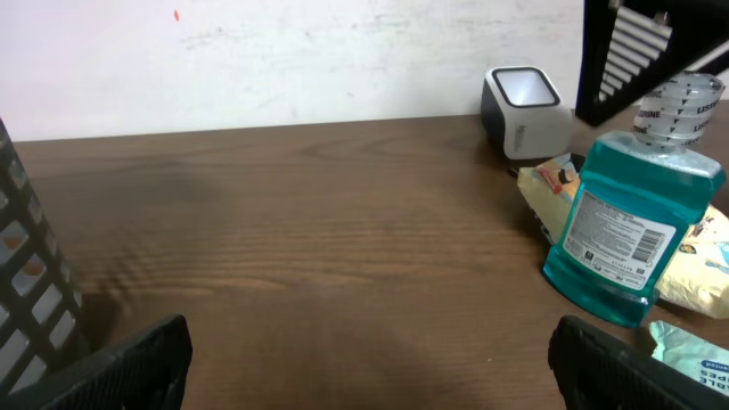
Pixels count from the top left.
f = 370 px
<question>Where's the bottle at [652, 181] relative to the claw, left or right?</question>
<answer>right</answer>
<question>How far does the hand have to reach forward to get level with the bottle at [652, 181] in mm?</question>
<answer>about 133 mm</answer>
